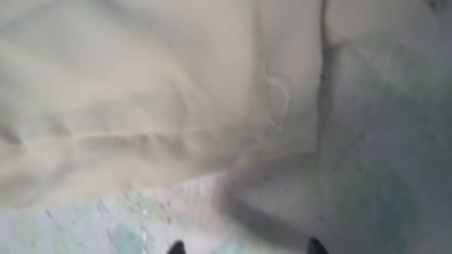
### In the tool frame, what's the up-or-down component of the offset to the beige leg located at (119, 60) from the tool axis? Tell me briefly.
Looks like 2.4 inches up.

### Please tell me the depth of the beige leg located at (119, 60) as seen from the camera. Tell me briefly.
It's 3.9 inches away.

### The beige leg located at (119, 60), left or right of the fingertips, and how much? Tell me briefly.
Roughly 2.0 inches left for the beige leg located at (119, 60).

